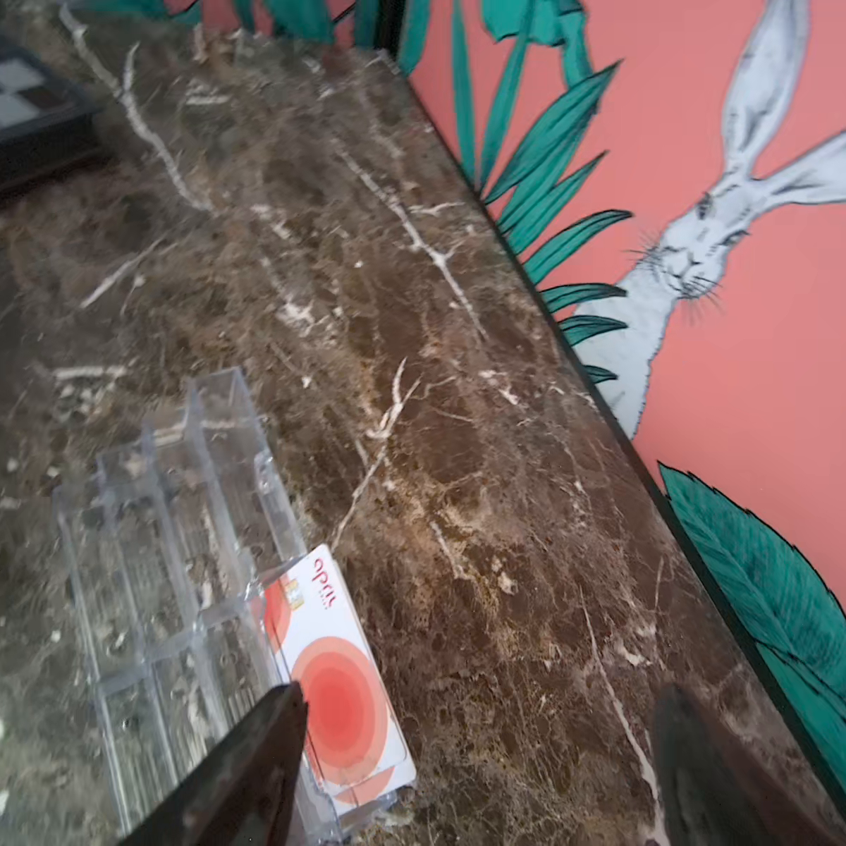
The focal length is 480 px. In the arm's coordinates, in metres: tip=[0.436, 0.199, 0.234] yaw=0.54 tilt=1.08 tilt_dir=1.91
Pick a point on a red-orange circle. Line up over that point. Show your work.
Red-orange circle: at (340, 696)
Where the gripper would land: (367, 741)
Gap right in the picture ≈ -0.012 m
Gap up in the picture ≈ 0.015 m
Picture right, in the arm's axes = (cos(yaw), sin(yaw)) = (cos(0.54), sin(0.54)) = (0.858, 0.514)
Picture up, in the arm's axes = (-sin(yaw), cos(yaw)) = (-0.514, 0.858)
Move = gap right · picture right + gap up · picture up = -0.012 · (0.858, 0.514) + 0.015 · (-0.514, 0.858) = (-0.018, 0.007) m
New position = tip + move = (0.436, 0.199) + (-0.018, 0.007) = (0.418, 0.206) m
Distance to move = √((-0.018)² + 0.007²) = 0.019 m
Already lined up (within 0.02 m)? 0.019 < 0.02, so yes
